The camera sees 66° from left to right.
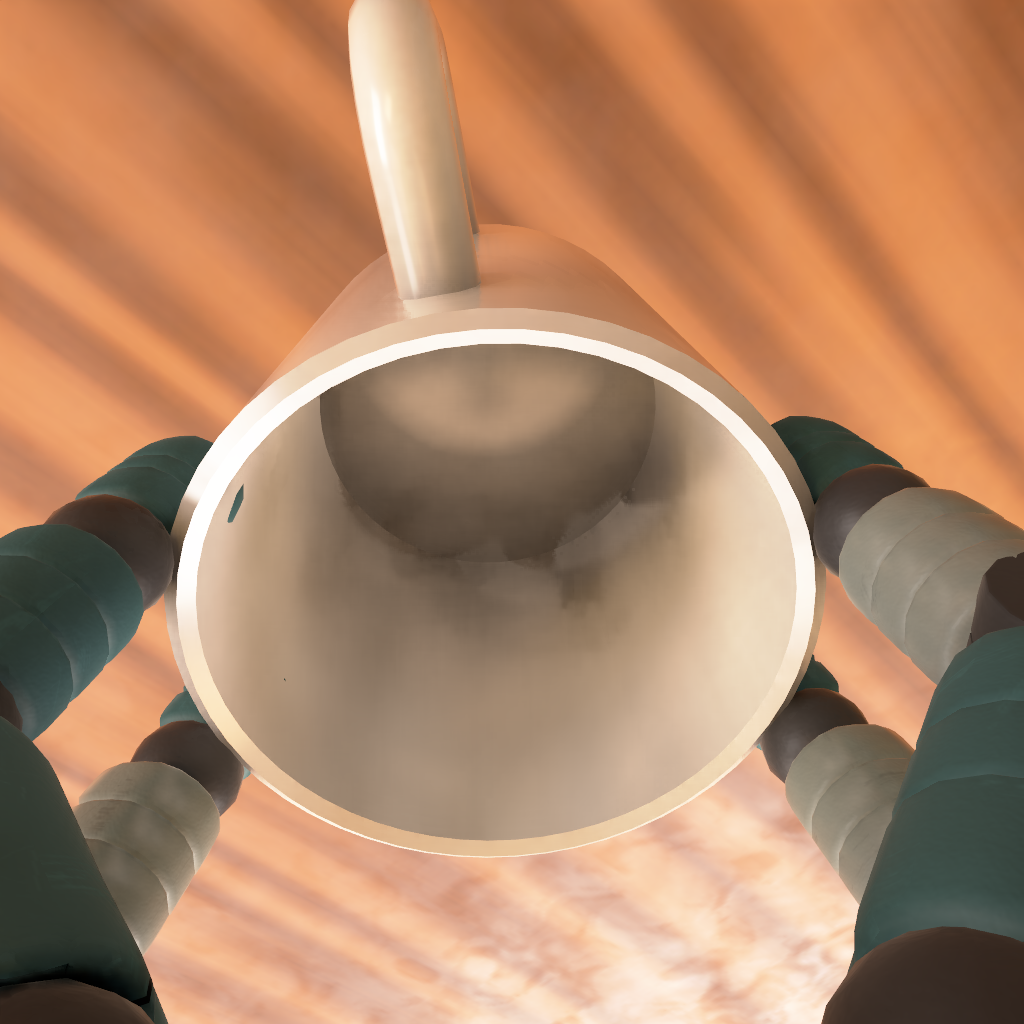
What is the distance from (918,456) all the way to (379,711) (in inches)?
9.65

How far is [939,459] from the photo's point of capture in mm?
301

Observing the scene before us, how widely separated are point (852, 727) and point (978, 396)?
0.23m

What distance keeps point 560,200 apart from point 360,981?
1.372 feet

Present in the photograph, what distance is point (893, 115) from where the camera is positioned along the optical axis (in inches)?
9.61

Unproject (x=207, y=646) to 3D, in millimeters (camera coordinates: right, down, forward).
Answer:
(-42, 19, 109)

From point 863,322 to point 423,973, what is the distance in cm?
40.0

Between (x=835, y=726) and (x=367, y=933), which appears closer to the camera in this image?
(x=835, y=726)

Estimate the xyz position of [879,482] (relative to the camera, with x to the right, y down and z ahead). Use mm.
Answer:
(45, -4, 96)

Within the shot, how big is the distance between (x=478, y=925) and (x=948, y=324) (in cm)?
36.3

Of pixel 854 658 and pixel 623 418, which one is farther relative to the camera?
pixel 854 658

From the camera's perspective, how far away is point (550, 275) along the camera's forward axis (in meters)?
0.11

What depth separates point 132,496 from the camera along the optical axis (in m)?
0.10

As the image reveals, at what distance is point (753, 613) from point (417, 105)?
86mm

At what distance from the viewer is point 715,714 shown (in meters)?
0.12

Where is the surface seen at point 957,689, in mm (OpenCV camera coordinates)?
(37, 15, 65)

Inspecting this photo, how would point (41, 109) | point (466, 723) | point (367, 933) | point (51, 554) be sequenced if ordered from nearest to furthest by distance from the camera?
point (51, 554) < point (466, 723) < point (41, 109) < point (367, 933)

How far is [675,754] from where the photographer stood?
0.13 m

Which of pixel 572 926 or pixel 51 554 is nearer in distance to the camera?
pixel 51 554

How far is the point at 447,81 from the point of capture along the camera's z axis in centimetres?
12.8

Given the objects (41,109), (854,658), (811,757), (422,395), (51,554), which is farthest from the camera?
(854,658)

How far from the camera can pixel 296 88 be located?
234 mm

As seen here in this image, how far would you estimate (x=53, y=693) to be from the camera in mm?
78
